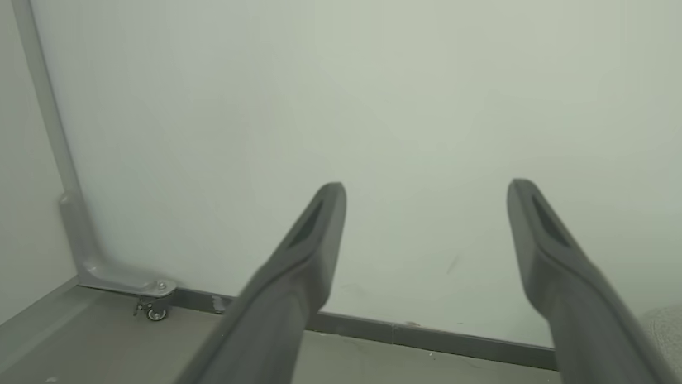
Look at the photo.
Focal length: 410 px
[request] Estimate how far from the lens the dark baseboard located at (x=446, y=339) is. Tell me briefly.
[reply] Its depth is about 75.3 cm.
[request] camera to the pale wall located at (x=454, y=49) distance pls
Tell me briefly.
[reply] It's 56.3 cm away.
[request] Which one is more in the foreground, the spot at pixel (x=604, y=232) or the spot at pixel (x=234, y=205)? Tell me briefly.
[reply] The spot at pixel (x=604, y=232), it seems.
[request] Compare the spot at pixel (x=663, y=22) with the spot at pixel (x=96, y=117): which one is closer to the camera? Tell me briefly.
[reply] The spot at pixel (x=663, y=22) is closer to the camera.
